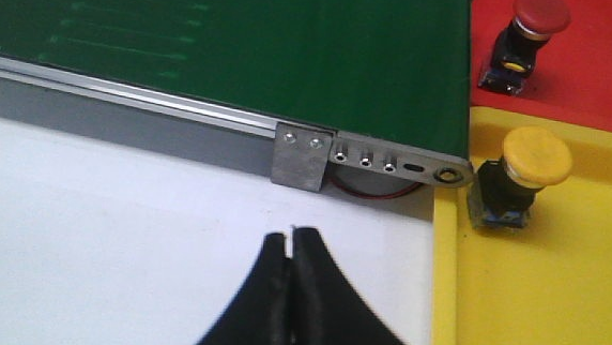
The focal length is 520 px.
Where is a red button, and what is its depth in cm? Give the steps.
Position in the image: (540, 12)
Edge pixels: (515, 12), (569, 12)
Apparent span = 569 − 515 = 54 px
Real span ≈ 3.7 cm
Depth = focal length × real span ÷ apparent span = 520 × 3.7 ÷ 54 = 35.6 cm
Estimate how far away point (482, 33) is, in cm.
45.4
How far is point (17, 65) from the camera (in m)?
0.313
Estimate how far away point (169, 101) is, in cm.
31.0
